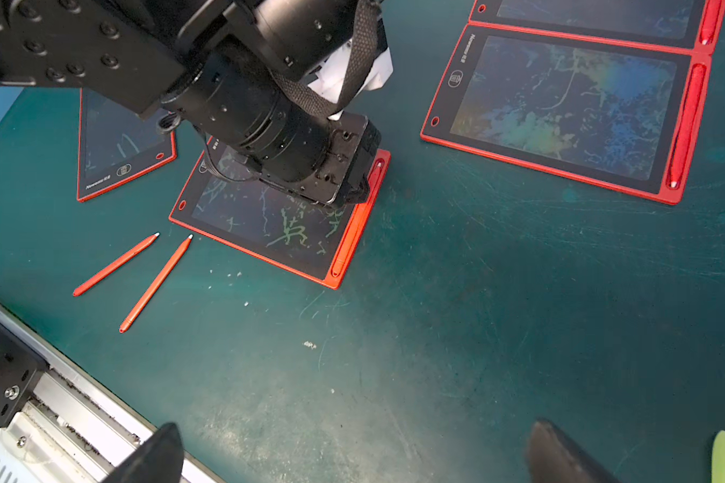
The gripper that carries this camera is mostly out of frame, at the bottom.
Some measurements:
**hmm, the red stylus at (140,247)... left of my hand or right?**
left

**How far ahead of the fingertips is the red stylus at (140,247), measured along the gripper's pointing direction, in mm?**
307 millimetres

